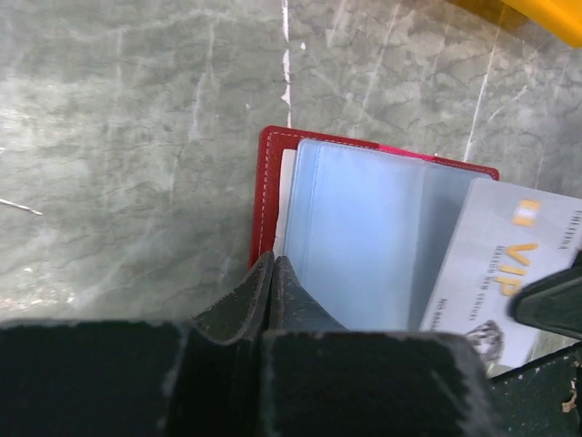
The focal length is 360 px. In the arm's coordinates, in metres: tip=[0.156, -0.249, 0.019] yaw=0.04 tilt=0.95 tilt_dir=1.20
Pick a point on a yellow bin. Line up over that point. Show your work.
Yellow bin: pixel (558, 15)
Going straight down, the gripper lands at: (267, 260)
Gap right in the picture ≈ 0.149 m
Gap up in the picture ≈ 0.127 m
Picture right, in the arm's axes = (cos(yaw), sin(yaw)) = (cos(0.04), sin(0.04)) = (0.999, 0.040)
Picture up, in the arm's axes = (-sin(yaw), cos(yaw)) = (-0.040, 0.999)
Move = gap right × picture right + gap up × picture up = 0.149 × (0.999, 0.040) + 0.127 × (-0.040, 0.999) = (0.144, 0.133) m
New position = tip + move = (0.156, -0.249) + (0.144, 0.133) = (0.300, -0.116) m
Distance to move = √(0.144² + 0.133²) = 0.196 m
Lined up before the move (within 0.02 m)? 0.196 ≥ 0.02, so no
